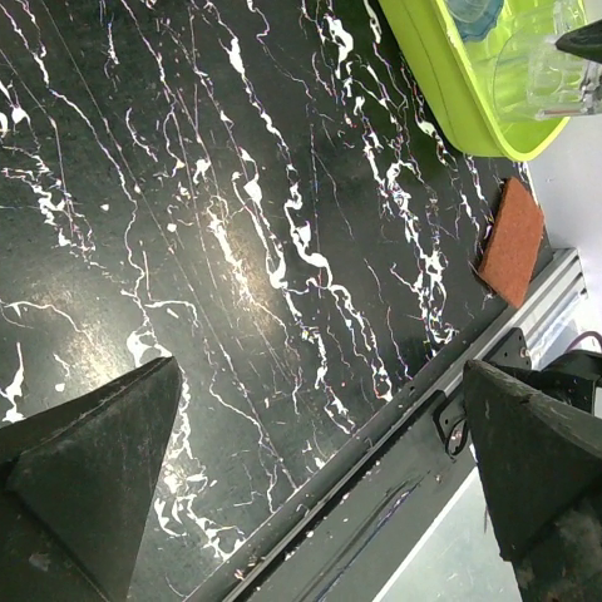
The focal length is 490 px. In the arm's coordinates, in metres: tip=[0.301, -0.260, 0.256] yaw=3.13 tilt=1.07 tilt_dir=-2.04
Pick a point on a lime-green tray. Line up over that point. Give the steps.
Lime-green tray: pixel (440, 62)
Where the gripper would land: (102, 342)
Gap right in the picture ≈ 0.289 m
Gap up in the picture ≈ 0.274 m
Picture right, in the arm's axes = (cos(yaw), sin(yaw)) = (cos(3.13), sin(3.13)) = (-1.000, 0.012)
Picture up, in the arm's axes = (-sin(yaw), cos(yaw)) = (-0.012, -1.000)
Move = gap right · picture right + gap up · picture up = 0.289 · (-1.000, 0.012) + 0.274 · (-0.012, -1.000) = (-0.292, -0.271) m
Target = tip + move = (0.301, -0.260) + (-0.292, -0.271) = (0.009, -0.531) m
Distance to move = √((-0.292)² + (-0.271)²) = 0.398 m
Lined up to begin with (within 0.02 m)? 0.398 ≥ 0.02, so no
